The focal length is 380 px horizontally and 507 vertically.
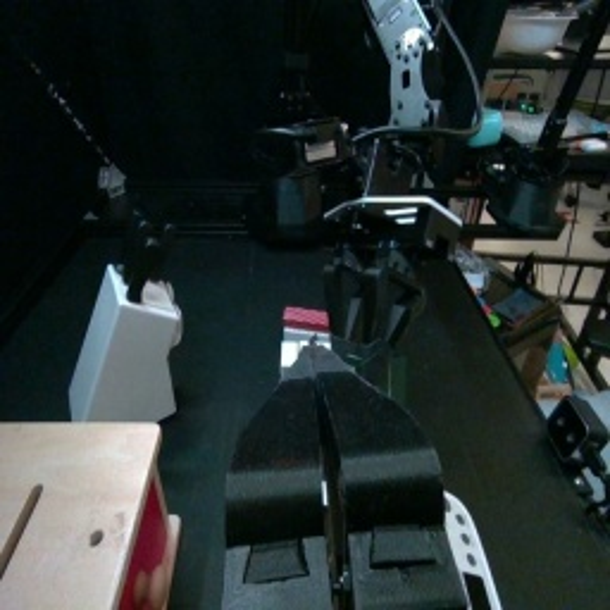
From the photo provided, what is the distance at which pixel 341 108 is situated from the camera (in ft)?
2.969

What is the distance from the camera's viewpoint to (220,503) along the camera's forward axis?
0.386 meters
